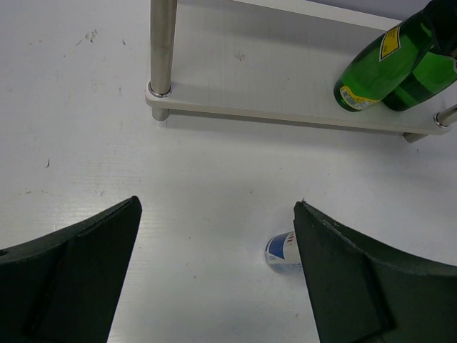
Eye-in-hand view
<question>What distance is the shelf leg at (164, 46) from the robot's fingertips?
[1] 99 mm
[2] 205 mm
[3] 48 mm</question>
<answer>2</answer>
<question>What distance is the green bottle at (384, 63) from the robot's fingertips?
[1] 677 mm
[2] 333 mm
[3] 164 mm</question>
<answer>2</answer>
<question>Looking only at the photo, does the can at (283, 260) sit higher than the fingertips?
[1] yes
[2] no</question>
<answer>2</answer>
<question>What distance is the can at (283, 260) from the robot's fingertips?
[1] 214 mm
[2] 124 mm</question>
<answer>1</answer>
